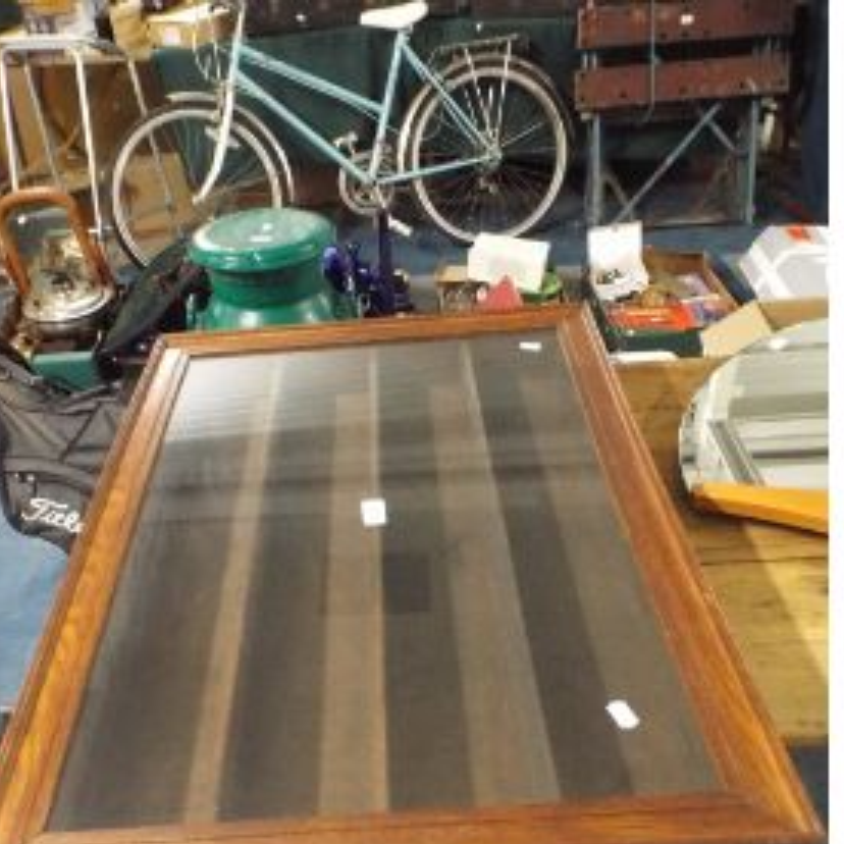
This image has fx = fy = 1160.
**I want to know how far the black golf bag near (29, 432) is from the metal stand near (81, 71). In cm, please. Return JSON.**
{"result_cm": 138.0}

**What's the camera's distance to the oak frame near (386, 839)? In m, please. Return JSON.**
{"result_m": 0.929}

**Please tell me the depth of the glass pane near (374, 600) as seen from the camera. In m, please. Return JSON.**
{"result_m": 1.111}

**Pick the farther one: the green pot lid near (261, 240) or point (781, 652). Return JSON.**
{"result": "green pot lid near (261, 240)"}

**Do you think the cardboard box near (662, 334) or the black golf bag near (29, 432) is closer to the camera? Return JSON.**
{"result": "black golf bag"}

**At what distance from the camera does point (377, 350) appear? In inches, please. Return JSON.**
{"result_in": 57.5}

